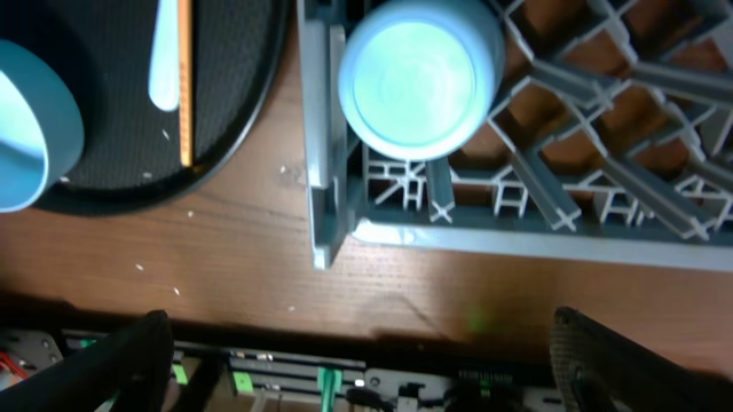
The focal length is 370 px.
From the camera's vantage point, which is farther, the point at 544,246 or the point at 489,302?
the point at 489,302

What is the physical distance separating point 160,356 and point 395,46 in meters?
0.112

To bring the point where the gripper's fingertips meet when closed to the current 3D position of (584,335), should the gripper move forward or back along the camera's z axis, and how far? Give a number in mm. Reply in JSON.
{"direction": "back", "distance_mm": 19}

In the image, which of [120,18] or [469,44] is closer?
[469,44]

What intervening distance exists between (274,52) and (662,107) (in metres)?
0.223

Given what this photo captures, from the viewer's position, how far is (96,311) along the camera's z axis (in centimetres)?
37.2

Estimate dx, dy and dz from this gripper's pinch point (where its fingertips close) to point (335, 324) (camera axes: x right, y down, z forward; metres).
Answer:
(-0.025, 0.074, 0.239)

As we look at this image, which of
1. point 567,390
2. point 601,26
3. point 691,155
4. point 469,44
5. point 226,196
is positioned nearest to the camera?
point 567,390

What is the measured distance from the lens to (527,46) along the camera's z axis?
19.8 cm

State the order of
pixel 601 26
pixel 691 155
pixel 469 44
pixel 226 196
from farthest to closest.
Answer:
1. pixel 226 196
2. pixel 691 155
3. pixel 601 26
4. pixel 469 44

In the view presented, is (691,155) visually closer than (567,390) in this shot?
No

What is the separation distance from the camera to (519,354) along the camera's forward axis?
321 mm

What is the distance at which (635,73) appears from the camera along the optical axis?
196mm

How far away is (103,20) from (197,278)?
0.685 feet

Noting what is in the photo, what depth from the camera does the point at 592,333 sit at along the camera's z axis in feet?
0.247

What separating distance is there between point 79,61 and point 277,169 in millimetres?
150

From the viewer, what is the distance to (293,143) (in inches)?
10.24

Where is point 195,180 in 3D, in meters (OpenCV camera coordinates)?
(-0.118, -0.017, 0.260)

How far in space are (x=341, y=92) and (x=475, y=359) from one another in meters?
0.281

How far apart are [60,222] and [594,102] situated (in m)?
0.402

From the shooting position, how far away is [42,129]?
0.739 feet

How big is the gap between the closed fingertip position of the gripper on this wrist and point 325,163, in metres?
0.082

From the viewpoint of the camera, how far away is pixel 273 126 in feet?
0.840

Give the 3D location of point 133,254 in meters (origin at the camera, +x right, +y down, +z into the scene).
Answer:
(-0.205, 0.045, 0.328)

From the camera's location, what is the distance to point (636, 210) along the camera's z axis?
232 millimetres

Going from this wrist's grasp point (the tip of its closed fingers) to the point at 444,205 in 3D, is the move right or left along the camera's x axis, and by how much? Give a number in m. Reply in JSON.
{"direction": "right", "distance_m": 0.036}

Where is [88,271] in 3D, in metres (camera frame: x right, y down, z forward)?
(-0.258, 0.064, 0.346)
